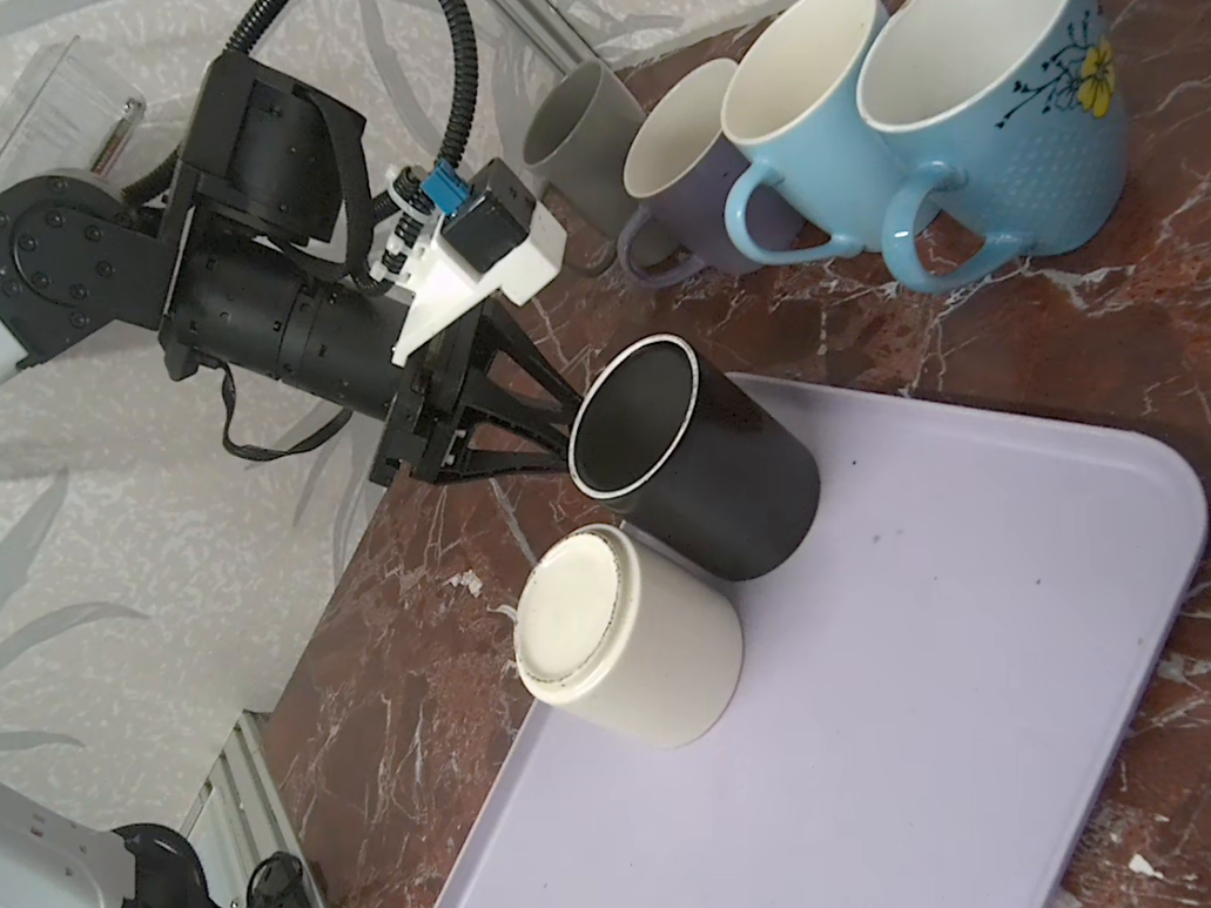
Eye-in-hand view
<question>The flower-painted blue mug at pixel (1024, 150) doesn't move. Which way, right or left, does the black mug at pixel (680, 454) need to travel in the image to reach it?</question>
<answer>right</answer>
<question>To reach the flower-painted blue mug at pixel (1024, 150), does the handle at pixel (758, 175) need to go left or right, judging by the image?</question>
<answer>right</answer>
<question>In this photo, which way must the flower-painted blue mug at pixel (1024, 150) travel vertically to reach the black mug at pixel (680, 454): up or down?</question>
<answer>down</answer>
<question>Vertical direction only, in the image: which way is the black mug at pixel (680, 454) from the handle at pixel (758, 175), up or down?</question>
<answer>down</answer>
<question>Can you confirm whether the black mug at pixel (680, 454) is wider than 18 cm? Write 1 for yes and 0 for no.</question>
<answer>0</answer>
